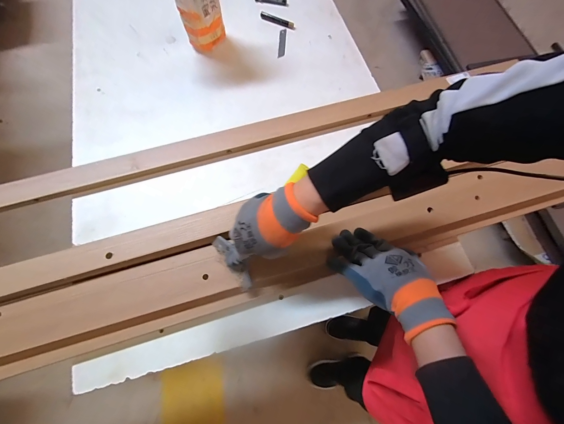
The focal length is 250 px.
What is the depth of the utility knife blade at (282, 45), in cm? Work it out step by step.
Endpoints: (283, 29), (280, 57)
Physical size ≈ 7.3 cm
Apparent size = √((283 − 280)² + (57 − 29)²) = 28 px
Distance = focal length × physical size ÷ apparent size = 250 × 7.3 ÷ 28 = 65.2 cm
